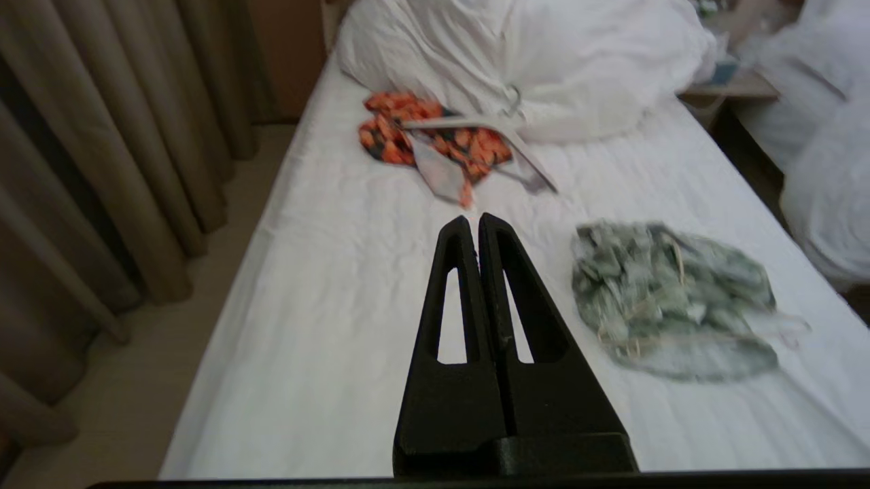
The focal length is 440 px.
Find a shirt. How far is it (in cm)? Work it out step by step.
Location: (669, 302)
Endpoints: (572, 276), (779, 331)
Size in the image = √((779 − 572)² + (331 − 276)²) = 214 px
Physical size ≈ 36.7 cm
Depth = focal length × physical size / size in the image = 440 × 36.7 / 214 = 75.5 cm
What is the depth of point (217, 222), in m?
1.702
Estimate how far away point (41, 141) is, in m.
0.914
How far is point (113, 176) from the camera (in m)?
1.043
